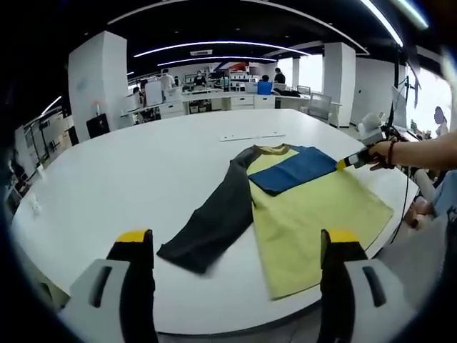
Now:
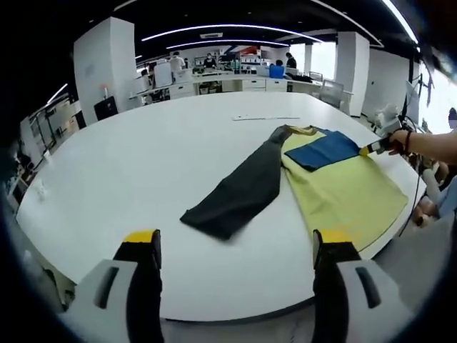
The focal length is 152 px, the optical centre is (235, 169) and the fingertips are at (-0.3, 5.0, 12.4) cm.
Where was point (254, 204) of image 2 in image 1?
[228, 234]
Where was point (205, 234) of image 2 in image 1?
[181, 268]
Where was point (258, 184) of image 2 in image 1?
[228, 212]
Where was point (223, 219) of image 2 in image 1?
[197, 253]
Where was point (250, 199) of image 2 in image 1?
[223, 229]
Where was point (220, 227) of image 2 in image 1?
[195, 261]
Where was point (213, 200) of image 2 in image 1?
[187, 233]
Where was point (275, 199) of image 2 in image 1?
[248, 226]
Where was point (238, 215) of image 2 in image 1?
[212, 247]
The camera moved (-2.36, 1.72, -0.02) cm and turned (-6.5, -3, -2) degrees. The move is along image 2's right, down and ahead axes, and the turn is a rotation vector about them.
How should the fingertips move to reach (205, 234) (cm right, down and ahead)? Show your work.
Same point in image 1: (181, 268)
Lens distortion: too large to triangulate
Depth ~ 21.6 cm
Right of the camera ~ -4.7 cm
Down from the camera ~ 10.0 cm
From the fingertips = (right, down, depth) - fingertips = (-4.7, 10.0, 21.6) - (-0.3, 5.0, 12.4) = (-4.4, 5.0, 9.2) cm
Would the fingertips close on that exact spot? no
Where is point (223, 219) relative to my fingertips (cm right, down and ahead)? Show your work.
Same point in image 1: (197, 253)
Lens distortion: too large to triangulate
Depth ~ 22.7 cm
Right of the camera ~ -1.8 cm
Down from the camera ~ 7.9 cm
From the fingertips = (right, down, depth) - fingertips = (-1.8, 7.9, 22.7) - (-0.3, 5.0, 12.4) = (-1.5, 2.9, 10.3) cm
Would the fingertips close on that exact spot? no
